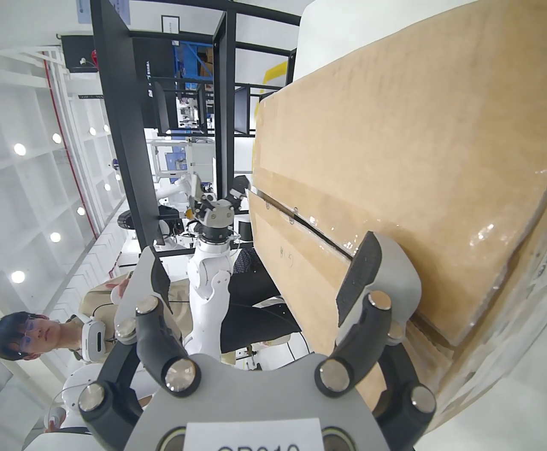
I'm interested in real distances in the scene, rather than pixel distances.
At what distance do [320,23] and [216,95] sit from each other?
1.846 feet

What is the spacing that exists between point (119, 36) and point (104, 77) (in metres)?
0.196

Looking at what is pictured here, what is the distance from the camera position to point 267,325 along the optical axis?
918mm

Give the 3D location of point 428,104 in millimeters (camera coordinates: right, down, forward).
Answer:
(64, -50, 78)

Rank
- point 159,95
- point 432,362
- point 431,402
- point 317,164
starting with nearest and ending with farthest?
point 431,402
point 432,362
point 317,164
point 159,95

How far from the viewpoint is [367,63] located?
0.335 feet

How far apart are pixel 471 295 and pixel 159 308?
11.3cm

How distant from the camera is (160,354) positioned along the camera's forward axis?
0.205 ft

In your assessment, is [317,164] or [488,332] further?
[317,164]

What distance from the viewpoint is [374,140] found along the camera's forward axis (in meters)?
0.106

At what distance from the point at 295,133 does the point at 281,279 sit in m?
0.171

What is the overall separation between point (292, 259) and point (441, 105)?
0.572 ft

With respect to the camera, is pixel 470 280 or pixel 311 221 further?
pixel 311 221

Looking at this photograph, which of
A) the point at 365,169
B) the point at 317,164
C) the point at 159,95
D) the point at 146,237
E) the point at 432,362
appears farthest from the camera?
the point at 159,95

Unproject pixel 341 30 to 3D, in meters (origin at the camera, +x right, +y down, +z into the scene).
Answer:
(0.125, -0.348, 0.337)

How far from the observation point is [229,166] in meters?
0.706

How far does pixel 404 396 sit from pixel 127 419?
0.088 m

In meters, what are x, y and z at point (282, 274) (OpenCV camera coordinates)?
(0.014, 0.059, 0.254)

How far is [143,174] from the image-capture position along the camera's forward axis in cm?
76.5

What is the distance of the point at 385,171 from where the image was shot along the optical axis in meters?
0.102

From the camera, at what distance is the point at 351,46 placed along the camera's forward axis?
32.1cm

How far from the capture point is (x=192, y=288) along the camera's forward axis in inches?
19.82
